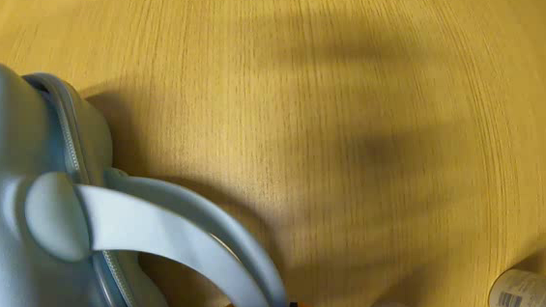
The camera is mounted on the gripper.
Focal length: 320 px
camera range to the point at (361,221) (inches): 7.2
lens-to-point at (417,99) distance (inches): 7.9
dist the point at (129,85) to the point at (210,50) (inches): 2.5
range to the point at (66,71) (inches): 7.9
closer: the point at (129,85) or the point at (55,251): point at (55,251)
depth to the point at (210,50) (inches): 8.0
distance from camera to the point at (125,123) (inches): 7.6
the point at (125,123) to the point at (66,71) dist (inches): 3.3
